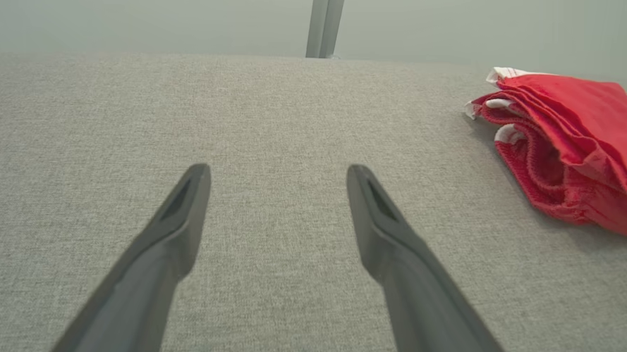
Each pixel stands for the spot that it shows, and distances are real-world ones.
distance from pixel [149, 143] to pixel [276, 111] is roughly 4.5 inches
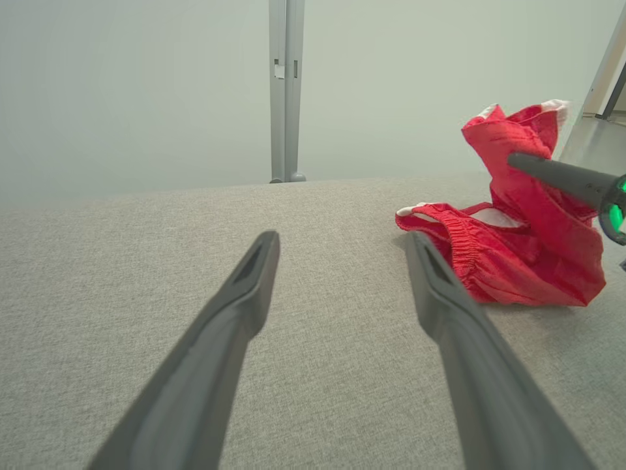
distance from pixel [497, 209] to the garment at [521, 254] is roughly 2.0 inches
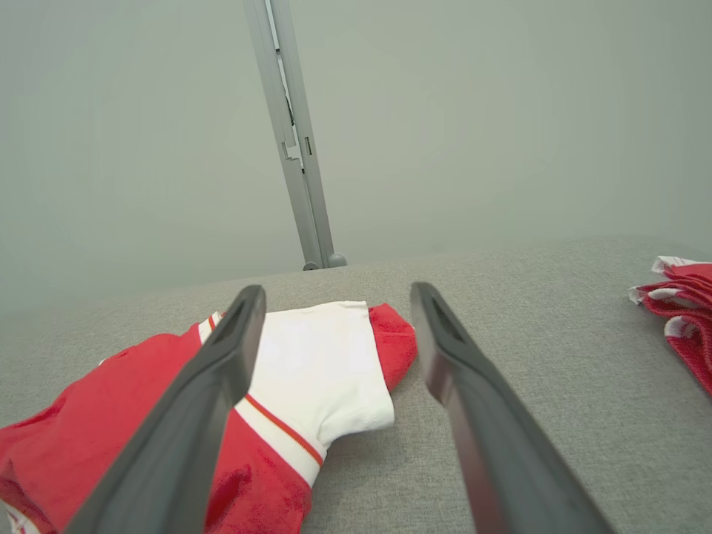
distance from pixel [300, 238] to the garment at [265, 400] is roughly 23.8 inches
